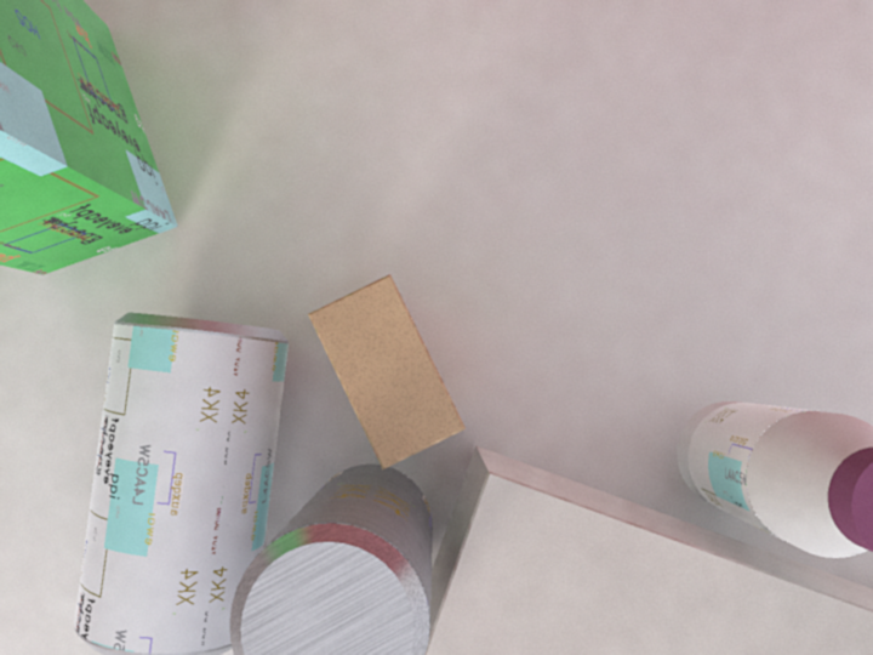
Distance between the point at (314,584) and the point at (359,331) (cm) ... 8.8
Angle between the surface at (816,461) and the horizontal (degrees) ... 68
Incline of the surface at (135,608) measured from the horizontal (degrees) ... 4
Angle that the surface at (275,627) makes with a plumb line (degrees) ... 90
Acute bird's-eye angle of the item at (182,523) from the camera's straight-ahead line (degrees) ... 7
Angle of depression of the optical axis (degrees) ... 87
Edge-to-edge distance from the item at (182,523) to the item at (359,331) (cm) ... 1.7
